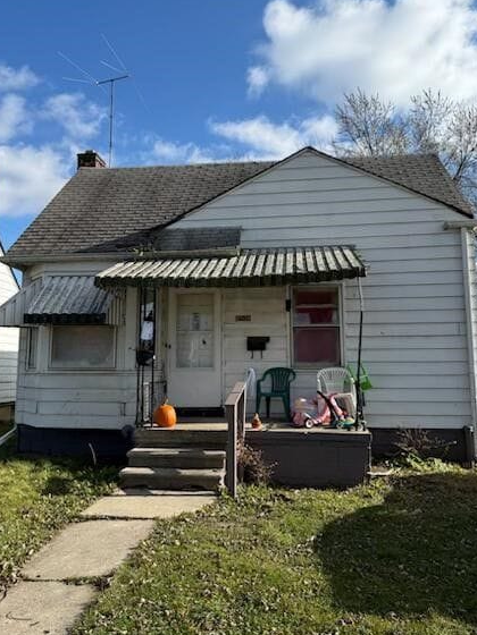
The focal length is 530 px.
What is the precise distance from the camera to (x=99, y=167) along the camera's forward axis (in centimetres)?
1329

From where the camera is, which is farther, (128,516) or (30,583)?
(128,516)

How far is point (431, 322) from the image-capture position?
28.2 ft

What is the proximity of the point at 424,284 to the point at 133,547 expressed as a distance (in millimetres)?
6143

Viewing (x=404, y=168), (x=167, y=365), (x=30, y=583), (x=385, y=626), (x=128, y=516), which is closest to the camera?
(x=385, y=626)

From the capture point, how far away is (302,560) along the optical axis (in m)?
4.60

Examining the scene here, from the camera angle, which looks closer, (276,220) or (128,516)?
(128,516)

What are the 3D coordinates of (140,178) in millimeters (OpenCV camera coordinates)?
(-2250, -3195, 12039)

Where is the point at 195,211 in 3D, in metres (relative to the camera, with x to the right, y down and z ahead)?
(-0.78, -1.95, 9.60)

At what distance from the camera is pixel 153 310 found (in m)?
8.63

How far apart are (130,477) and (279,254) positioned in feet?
13.9

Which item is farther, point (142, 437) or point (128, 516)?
point (142, 437)

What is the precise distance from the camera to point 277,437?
24.2 feet

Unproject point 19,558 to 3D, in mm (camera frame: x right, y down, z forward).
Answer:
(-1959, 2160, 4811)

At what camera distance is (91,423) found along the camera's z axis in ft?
29.8

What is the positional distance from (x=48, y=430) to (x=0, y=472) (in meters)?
1.49

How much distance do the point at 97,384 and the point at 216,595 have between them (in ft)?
19.1

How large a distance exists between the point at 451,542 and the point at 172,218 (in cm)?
742

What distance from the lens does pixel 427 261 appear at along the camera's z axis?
28.6 ft

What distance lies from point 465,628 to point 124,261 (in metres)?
7.55

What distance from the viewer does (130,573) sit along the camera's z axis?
13.9 feet

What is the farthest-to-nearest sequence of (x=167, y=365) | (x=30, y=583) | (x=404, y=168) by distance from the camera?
(x=404, y=168)
(x=167, y=365)
(x=30, y=583)

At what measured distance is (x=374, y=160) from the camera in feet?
37.5
